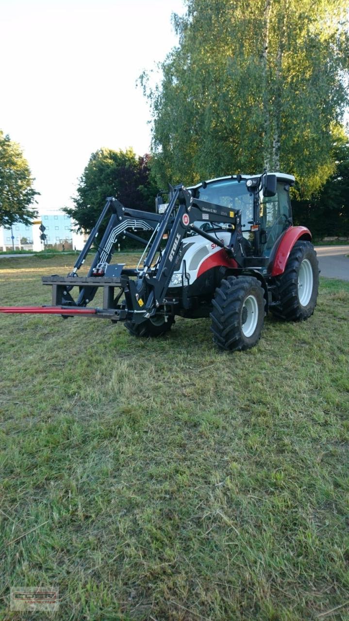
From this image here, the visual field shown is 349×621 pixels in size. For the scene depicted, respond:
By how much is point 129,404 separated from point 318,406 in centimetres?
161

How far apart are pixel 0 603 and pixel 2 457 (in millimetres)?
1135

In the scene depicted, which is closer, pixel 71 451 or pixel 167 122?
pixel 71 451

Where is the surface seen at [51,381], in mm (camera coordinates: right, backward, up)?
(-1307, -4332, -752)

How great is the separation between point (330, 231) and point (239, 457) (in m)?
35.1

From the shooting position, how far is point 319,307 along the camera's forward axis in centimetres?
766

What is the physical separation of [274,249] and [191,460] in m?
4.19

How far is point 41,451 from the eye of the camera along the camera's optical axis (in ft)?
9.42

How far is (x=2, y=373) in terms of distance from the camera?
470 centimetres

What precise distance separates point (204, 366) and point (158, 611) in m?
2.98

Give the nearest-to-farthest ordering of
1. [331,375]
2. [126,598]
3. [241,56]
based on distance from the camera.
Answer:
[126,598] → [331,375] → [241,56]

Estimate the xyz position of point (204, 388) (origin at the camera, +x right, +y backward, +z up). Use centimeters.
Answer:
(29, -391, -75)

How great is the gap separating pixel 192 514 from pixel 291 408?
151cm

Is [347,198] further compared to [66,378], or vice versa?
[347,198]

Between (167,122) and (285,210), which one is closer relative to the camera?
(285,210)

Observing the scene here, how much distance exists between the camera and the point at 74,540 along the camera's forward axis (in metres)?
2.07

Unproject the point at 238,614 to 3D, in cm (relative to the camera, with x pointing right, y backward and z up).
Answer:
(26, -168, -125)

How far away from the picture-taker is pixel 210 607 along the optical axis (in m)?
1.72

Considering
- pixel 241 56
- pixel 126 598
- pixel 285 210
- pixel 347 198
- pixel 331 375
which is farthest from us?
pixel 347 198

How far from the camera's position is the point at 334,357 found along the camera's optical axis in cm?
468

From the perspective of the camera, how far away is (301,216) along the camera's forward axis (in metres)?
34.2

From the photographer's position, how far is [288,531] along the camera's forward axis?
2.09 m

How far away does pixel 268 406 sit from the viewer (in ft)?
11.4
